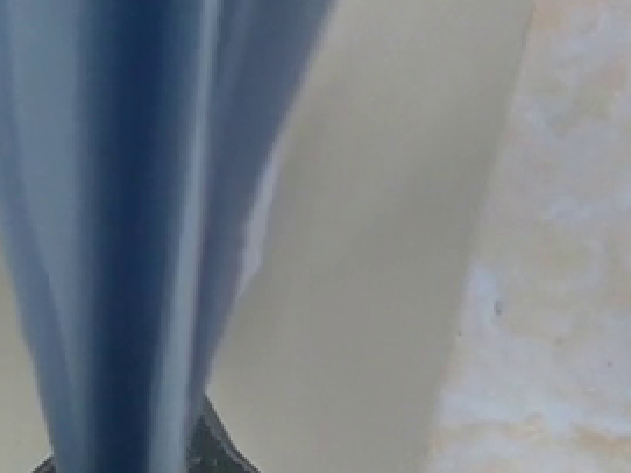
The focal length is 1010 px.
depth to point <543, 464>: 0.387 meters.
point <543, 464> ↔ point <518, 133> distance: 0.127 meters.
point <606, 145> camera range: 0.407 meters.
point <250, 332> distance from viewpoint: 0.401 meters.
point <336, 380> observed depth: 0.397 meters.
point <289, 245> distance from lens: 0.407 meters.
